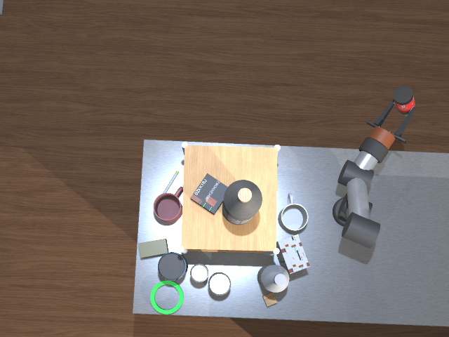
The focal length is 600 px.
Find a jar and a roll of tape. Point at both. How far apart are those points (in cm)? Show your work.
Jar: pixel (172, 266), depth ≈ 169.8 cm
Roll of tape: pixel (157, 306), depth ≈ 180.2 cm
Offset in the image plane ≈ 14.8 cm
Depth offset = 180.2 - 169.8 = 10.4 cm
Total distance = √(offset in the image plane² + depth offset²) = √(14.8² + 10.4²) = 18.1 cm
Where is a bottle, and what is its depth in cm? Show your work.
Pixel: (241, 201)
Edges: (226, 190), (255, 214)
Size in the image = √((255 - 226)² + (214 - 190)²) = 38 px
True size ≈ 8.5 cm
Distance from the camera = focal length · true size / size in the image = 600 · 8.5 / 38 = 134.2 cm
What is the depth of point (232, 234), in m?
1.58
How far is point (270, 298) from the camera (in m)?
1.80
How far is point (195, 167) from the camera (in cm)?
160.2
